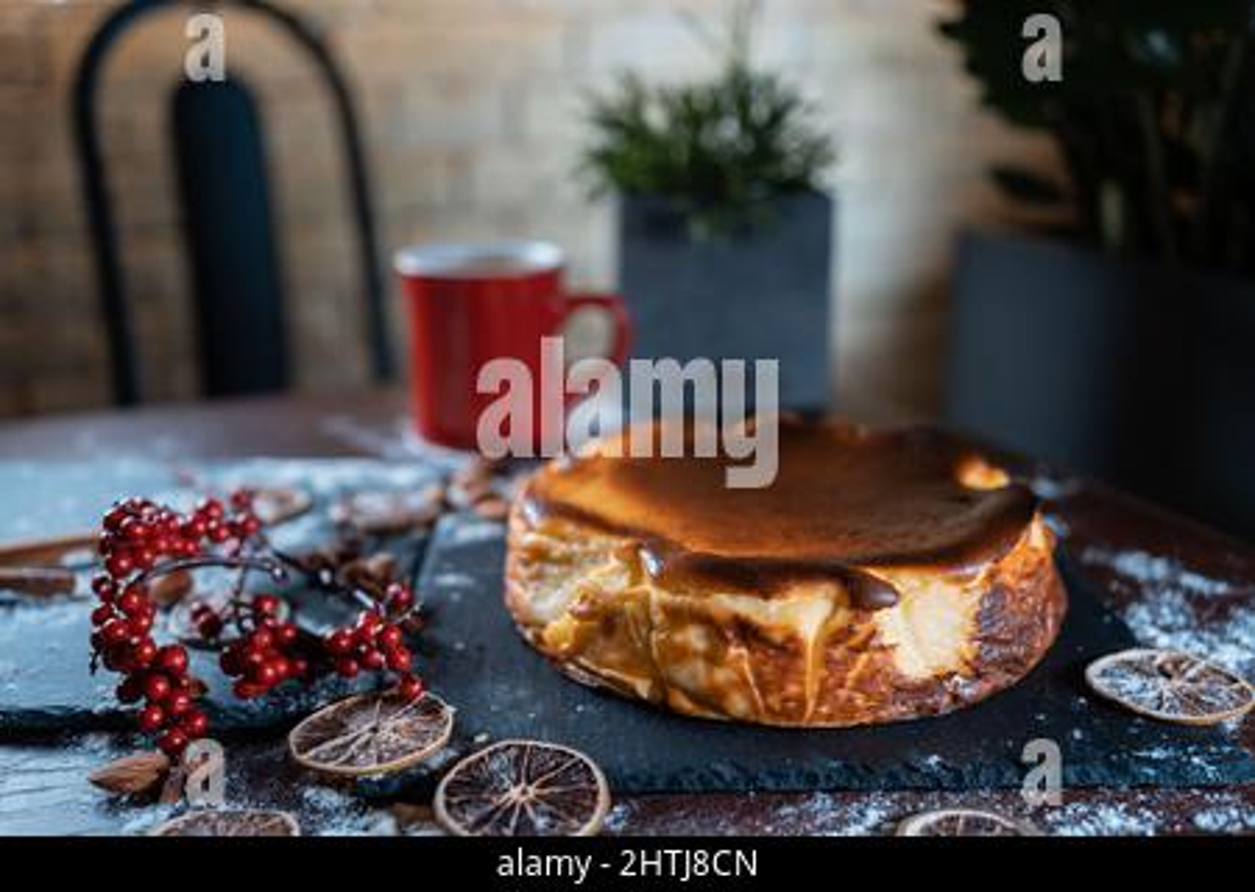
<question>Please, the length of the caramelized cheesecake top? Use a full sentence.</question>
<answer>Lengthwise, the caramelized cheesecake top comes in at around 18.0 centimeters.</answer>
<question>Looking at this picture, how long is the cracked cheesecake crust? Use a full sentence.</question>
<answer>Measured along its longest side, the cracked cheesecake crust is about 18.2 centimeters.</answer>
<question>How long is the dried orange slice located at (522, 793)? Use a full sentence.</question>
<answer>The estimated length of the dried orange slice located at (522, 793) is 5.2 centimeters.</answer>
<question>Order the dried orange slice located at (522, 793) and the caramelized cheesecake top by distance to the camera: which is closest? Use a full sentence.</question>
<answer>Measured from the camera, the closer of the dried orange slice located at (522, 793) and the caramelized cheesecake top is the dried orange slice.</answer>
<question>distance from camera to the red berry cluster located at (249, 617)? Use a full sentence.</question>
<answer>From the lens, the red berry cluster located at (249, 617) is about 65.2 centimeters away.</answer>
<question>Let's figure out how wide the red berry cluster located at (249, 617) is. Use a full sentence.</question>
<answer>Width-wise, the red berry cluster located at (249, 617) comes in at 10.6 centimeters.</answer>
